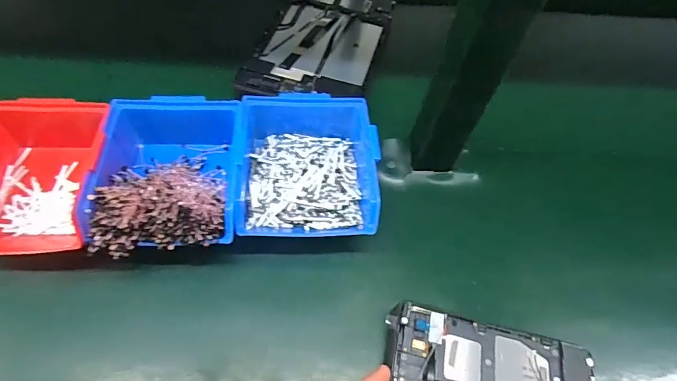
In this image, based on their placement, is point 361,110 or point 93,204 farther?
point 361,110

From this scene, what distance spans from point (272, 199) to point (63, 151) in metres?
0.23

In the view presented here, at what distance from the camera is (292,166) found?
410 millimetres

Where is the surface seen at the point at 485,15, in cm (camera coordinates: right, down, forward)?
(10.1, -12.1, 28.5)

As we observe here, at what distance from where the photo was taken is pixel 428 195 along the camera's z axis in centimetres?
43.5

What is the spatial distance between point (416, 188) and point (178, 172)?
239mm

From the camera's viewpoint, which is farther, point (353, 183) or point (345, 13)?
point (345, 13)

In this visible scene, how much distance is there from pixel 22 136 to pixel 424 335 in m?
0.43

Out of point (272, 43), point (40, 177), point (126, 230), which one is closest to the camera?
point (126, 230)

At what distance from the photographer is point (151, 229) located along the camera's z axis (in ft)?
1.09

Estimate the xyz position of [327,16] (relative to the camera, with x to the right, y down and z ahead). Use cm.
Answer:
(-1.5, -23.9, 55.7)

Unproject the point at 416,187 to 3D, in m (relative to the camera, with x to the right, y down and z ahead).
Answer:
(0.080, -0.003, 0.433)

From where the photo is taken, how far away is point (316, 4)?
1.851 ft

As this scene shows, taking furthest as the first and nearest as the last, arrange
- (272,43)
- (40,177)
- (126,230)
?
(272,43), (40,177), (126,230)

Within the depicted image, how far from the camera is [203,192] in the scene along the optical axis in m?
0.38

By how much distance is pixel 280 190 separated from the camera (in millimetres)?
393

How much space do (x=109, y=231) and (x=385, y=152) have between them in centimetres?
27.6

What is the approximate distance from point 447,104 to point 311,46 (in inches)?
9.30

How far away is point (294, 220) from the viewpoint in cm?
38.3

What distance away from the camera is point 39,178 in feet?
1.26

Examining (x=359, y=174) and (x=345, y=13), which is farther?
(x=345, y=13)

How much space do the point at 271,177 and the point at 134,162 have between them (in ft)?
0.46

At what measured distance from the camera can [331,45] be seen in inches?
20.40
